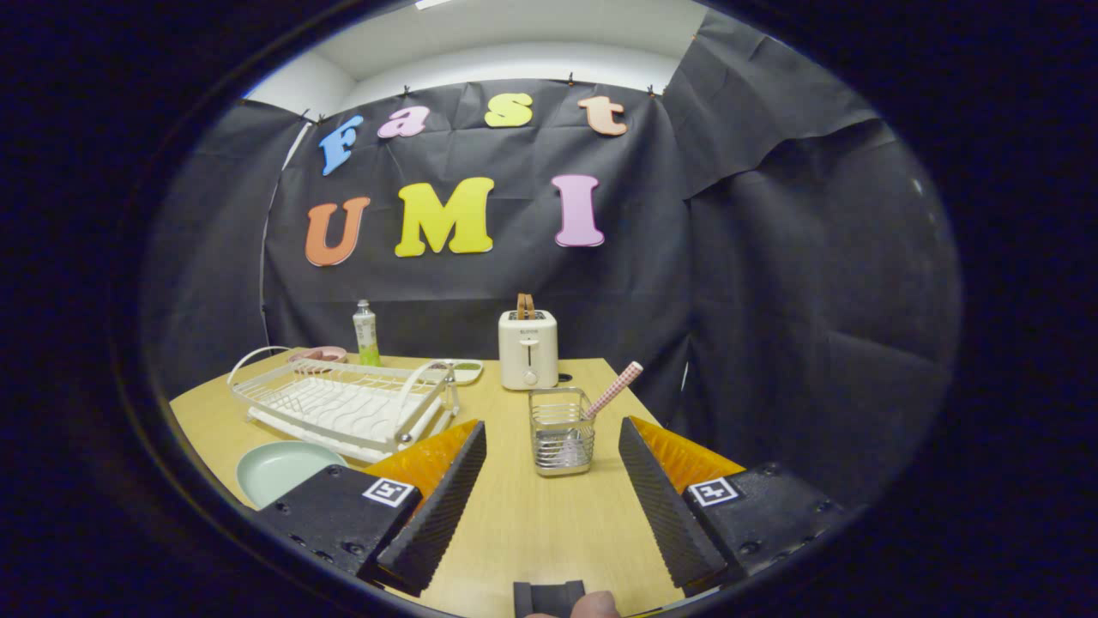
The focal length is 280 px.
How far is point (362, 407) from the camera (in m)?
0.381
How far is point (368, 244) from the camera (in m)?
0.775
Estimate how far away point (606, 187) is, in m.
0.864
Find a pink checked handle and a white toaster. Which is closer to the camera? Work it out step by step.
Pink checked handle: pixel (635, 367), depth ~ 27.6 cm
White toaster: pixel (527, 336), depth ~ 54.7 cm
Depths: 27.6 < 54.7
Answer: pink checked handle
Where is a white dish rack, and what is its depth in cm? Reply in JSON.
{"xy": [360, 408], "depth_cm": 37.3}
